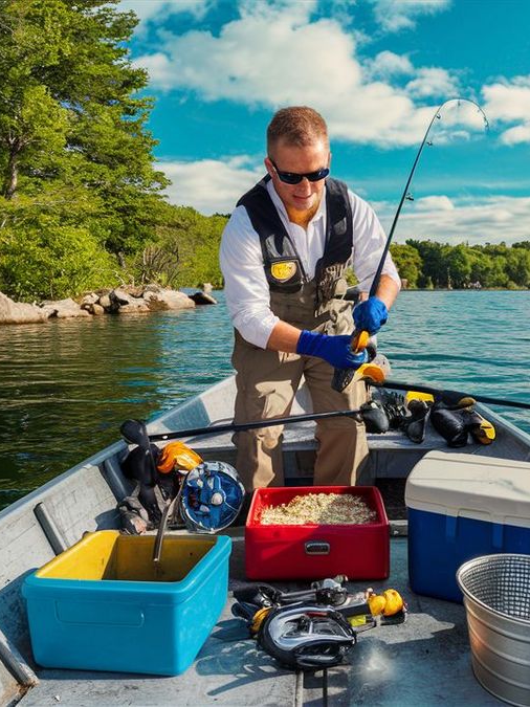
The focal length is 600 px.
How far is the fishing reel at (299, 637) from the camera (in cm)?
236.5
